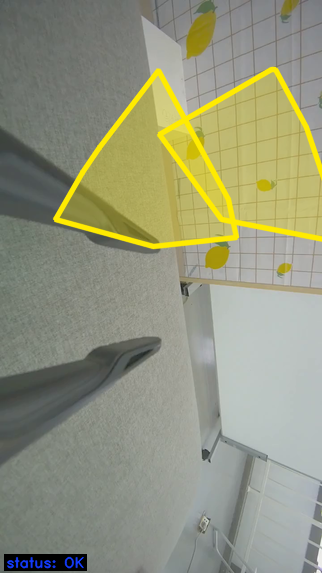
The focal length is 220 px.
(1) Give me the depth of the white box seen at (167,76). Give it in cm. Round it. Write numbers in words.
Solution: fifty-three centimetres
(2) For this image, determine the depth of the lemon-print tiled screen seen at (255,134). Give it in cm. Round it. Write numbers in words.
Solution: fifty-five centimetres
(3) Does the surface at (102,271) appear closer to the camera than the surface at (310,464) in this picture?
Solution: yes
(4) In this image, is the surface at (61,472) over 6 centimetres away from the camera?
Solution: yes
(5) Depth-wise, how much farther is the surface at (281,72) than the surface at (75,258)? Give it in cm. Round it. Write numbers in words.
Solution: thirty-three centimetres
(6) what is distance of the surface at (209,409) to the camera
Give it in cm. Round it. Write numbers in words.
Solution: one hundred thirty-two centimetres
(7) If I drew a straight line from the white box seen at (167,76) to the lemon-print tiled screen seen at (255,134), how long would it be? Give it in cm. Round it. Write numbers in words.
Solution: twenty-six centimetres
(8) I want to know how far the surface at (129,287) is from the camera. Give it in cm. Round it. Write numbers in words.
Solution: nineteen centimetres
